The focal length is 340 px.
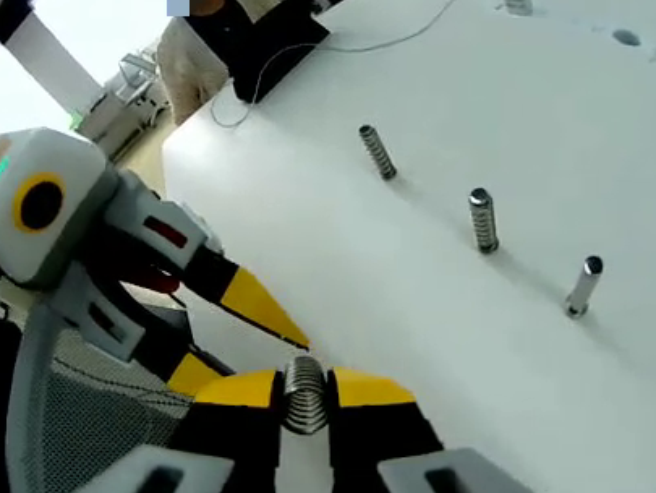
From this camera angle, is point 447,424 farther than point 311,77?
No

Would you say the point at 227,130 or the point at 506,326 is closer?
the point at 506,326

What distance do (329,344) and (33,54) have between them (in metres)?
4.810

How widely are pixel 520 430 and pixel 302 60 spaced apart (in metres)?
0.643

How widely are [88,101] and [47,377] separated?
450.9cm

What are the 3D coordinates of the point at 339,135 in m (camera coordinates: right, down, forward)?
(0.014, -0.129, 0.383)

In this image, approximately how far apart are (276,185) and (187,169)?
0.257 meters

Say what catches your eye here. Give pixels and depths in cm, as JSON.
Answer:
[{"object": "loose spring", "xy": [300, 399], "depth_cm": 10.1}]

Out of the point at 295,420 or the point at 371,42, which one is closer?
the point at 295,420

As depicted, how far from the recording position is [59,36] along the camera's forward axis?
8.308 ft

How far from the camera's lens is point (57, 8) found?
2291mm

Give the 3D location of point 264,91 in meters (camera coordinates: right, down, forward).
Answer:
(-0.113, -0.278, 0.563)

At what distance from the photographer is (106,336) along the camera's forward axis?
13.5 cm

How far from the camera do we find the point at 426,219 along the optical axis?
0.265 metres

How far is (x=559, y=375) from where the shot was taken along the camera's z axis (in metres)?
0.158

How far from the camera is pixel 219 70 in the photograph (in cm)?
71.0

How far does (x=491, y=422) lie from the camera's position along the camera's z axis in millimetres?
166

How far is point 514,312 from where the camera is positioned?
0.194m
